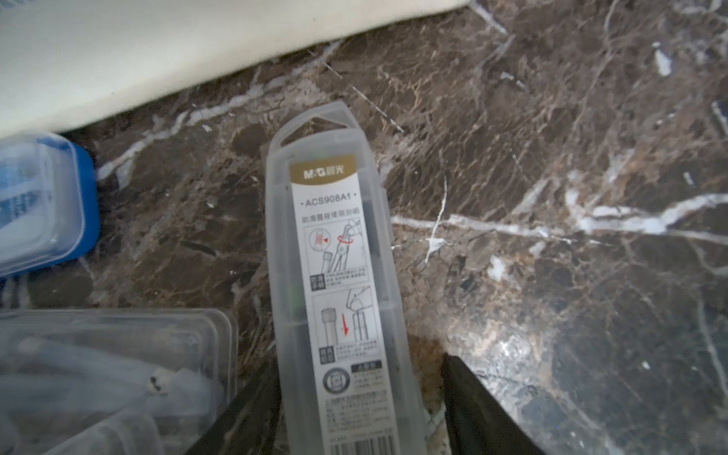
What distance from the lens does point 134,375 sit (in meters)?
0.096

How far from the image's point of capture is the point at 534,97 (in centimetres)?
11.1

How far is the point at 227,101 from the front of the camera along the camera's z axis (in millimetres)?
117

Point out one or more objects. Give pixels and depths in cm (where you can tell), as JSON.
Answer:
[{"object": "blue-based case", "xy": [42, 201]}, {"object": "clear compass case", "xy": [334, 275]}, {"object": "canvas bag", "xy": [158, 59], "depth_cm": 10.6}]

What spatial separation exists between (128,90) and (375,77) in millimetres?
106

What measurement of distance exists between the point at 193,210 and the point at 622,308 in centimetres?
17.9

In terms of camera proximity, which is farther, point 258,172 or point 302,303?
point 258,172

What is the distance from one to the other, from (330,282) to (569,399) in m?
0.100

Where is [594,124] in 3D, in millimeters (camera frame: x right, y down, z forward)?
(100, -41, 109)

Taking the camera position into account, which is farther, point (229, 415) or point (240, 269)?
point (240, 269)

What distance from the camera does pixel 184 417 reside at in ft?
0.320

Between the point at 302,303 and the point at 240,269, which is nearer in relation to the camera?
the point at 302,303

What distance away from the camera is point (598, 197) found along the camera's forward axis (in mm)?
105

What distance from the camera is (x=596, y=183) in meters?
0.106

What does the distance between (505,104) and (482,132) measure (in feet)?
0.053

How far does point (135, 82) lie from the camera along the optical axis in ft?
0.352

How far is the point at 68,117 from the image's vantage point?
0.356 feet

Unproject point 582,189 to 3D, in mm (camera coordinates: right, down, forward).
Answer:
(92, -15, 106)
